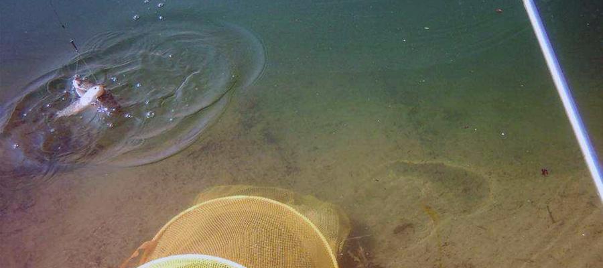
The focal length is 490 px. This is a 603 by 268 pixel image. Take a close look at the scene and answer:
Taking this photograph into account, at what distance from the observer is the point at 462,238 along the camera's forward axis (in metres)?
3.38

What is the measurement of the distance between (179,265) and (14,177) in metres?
2.25

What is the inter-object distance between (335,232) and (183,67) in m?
2.41

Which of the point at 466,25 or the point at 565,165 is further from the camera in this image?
the point at 466,25

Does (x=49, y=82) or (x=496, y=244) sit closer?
(x=496, y=244)

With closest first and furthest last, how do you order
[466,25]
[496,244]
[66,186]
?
[496,244], [66,186], [466,25]

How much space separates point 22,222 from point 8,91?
1536 mm

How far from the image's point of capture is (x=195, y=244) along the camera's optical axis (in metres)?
2.93

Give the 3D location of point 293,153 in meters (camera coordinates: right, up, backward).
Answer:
(-0.06, -0.15, -3.97)

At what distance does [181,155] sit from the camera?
4070 mm

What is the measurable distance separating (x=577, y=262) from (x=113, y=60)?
4.31m

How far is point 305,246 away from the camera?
2953 mm

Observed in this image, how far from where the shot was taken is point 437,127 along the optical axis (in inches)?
157

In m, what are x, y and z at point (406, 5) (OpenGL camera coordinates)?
(1.04, 1.28, -4.89)

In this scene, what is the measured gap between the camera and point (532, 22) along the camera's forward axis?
2223 millimetres

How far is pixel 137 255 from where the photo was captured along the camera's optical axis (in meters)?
3.37

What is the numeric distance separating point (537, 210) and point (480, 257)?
55 cm

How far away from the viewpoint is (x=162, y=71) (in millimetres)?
4781

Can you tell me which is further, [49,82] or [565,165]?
[49,82]

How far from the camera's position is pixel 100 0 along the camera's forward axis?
17.5ft

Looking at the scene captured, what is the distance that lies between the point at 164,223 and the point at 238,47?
1951mm

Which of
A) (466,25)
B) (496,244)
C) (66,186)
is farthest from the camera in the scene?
(466,25)

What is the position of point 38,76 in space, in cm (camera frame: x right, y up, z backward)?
(-253, 55, -474)
